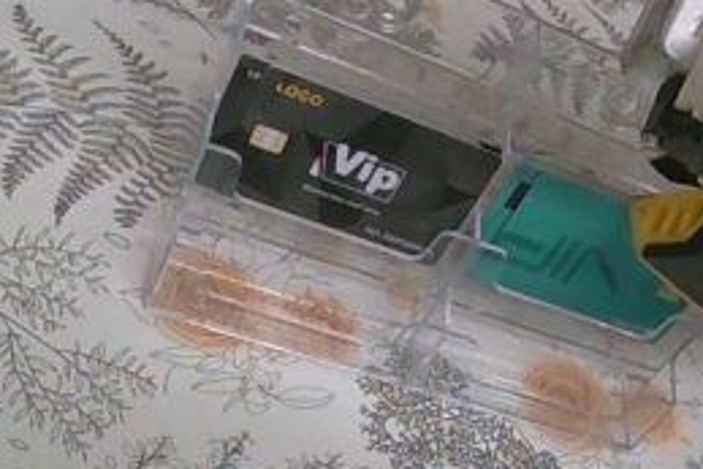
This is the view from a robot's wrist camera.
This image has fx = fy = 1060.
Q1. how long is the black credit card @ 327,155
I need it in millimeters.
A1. It's about 91 mm long.

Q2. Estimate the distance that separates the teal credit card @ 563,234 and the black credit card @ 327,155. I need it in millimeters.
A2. ~88 mm

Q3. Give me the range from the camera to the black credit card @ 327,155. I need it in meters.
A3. The black credit card @ 327,155 sits about 0.349 m away.

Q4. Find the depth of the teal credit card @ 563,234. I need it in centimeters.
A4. 37.2 cm.

